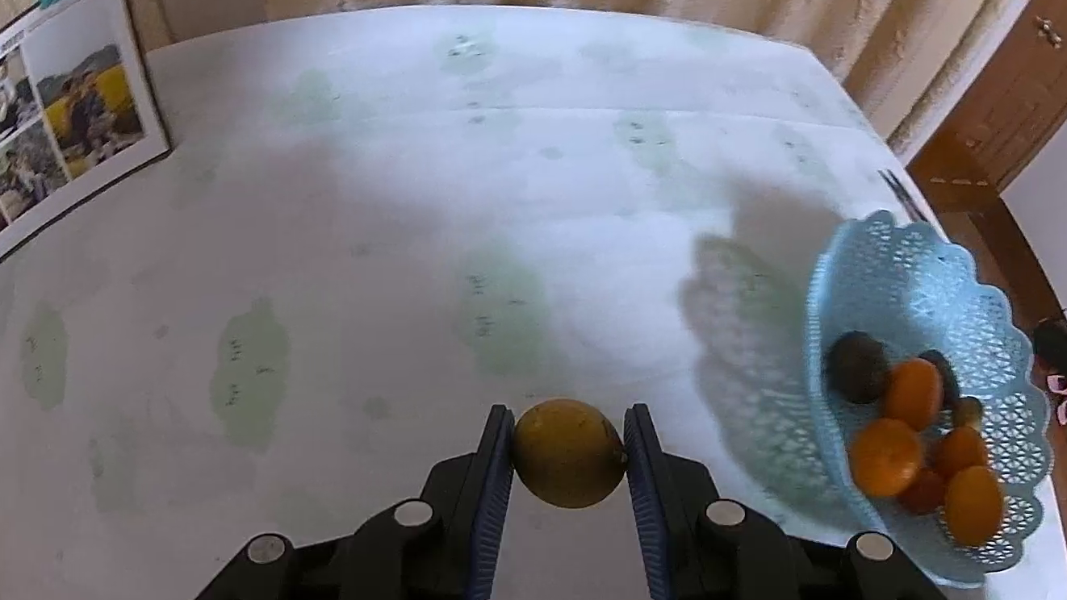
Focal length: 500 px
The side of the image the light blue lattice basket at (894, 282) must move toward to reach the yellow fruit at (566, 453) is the left.
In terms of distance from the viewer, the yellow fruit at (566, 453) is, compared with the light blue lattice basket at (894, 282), closer.
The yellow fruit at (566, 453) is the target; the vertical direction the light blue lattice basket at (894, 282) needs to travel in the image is down.
